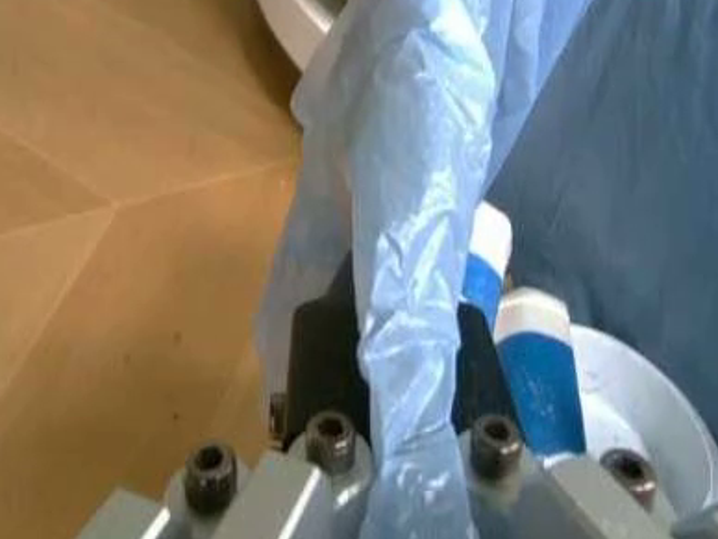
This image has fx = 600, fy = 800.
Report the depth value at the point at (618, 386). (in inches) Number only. 9.5
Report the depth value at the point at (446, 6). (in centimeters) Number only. 10.6
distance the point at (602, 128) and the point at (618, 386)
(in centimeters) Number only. 7.7
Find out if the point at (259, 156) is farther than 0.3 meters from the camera Yep
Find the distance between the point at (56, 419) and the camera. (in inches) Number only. 16.4
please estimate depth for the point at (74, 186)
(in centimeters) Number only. 49.7
